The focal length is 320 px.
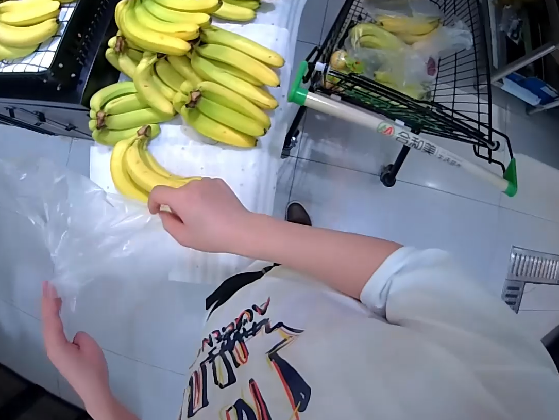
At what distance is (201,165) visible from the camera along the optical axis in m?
0.75

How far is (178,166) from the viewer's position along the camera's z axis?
74.8cm

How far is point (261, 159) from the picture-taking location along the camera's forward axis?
0.75 metres

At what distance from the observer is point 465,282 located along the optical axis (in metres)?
1.60

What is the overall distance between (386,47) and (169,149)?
0.79 metres

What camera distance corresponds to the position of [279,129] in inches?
31.17

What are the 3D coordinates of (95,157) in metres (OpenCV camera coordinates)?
(-0.485, -0.133, 0.728)

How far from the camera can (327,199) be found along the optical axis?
59.40 inches

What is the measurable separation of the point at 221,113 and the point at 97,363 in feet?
1.82

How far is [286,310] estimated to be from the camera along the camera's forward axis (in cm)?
35.3

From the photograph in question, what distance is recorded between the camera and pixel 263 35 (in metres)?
0.74

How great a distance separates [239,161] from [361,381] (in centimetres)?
61.1

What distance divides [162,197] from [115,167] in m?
0.42

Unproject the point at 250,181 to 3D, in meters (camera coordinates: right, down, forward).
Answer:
(-0.069, -0.068, 0.743)

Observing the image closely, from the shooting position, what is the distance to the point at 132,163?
63.8cm

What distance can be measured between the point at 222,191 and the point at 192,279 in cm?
42.1

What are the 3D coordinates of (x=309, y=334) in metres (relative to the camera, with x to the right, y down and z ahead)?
(0.029, 0.122, 0.295)
